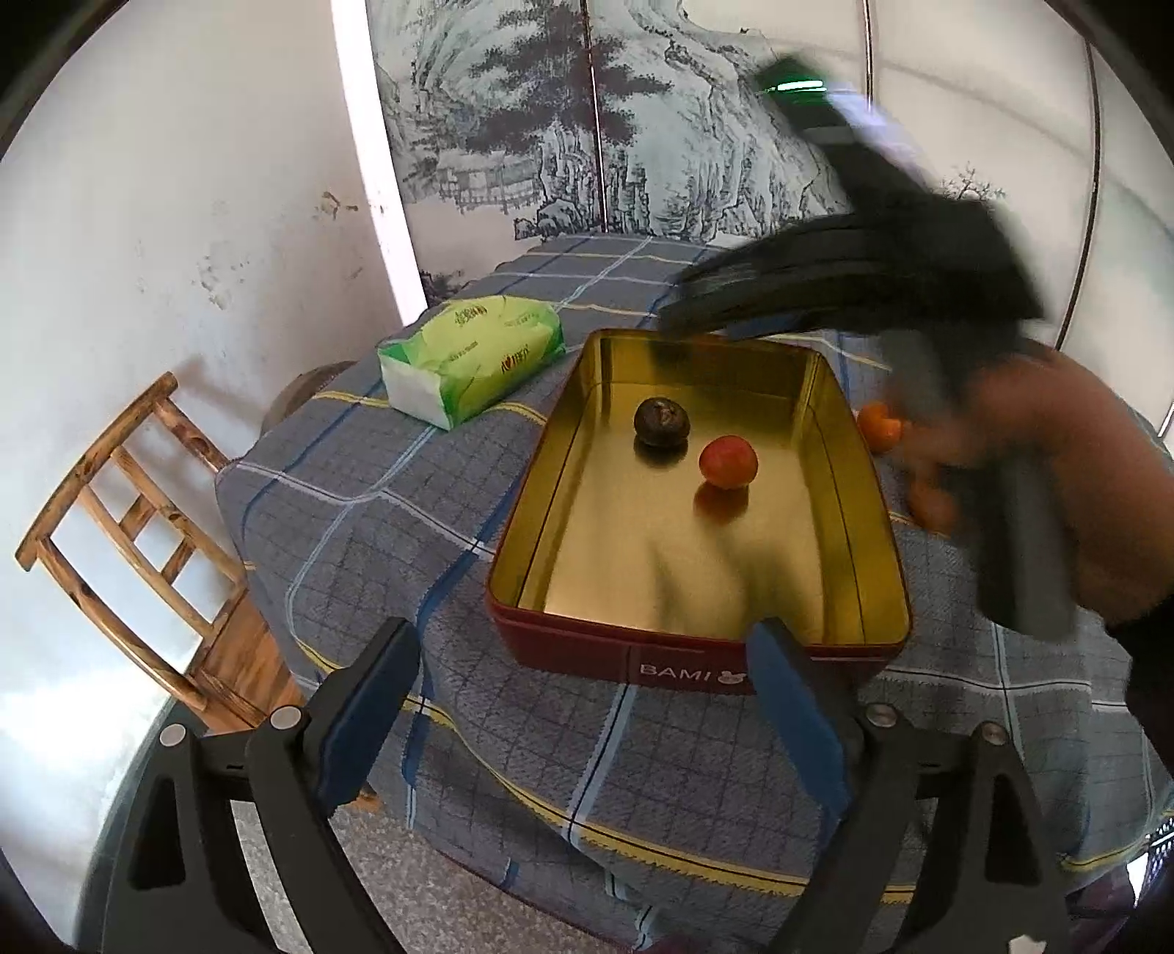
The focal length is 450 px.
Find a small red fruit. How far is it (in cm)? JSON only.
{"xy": [727, 461], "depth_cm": 24.1}
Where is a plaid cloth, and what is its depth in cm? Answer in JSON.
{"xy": [637, 813], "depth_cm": 14.3}
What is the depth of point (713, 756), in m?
0.159
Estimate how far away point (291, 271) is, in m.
0.733
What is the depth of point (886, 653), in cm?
13.7
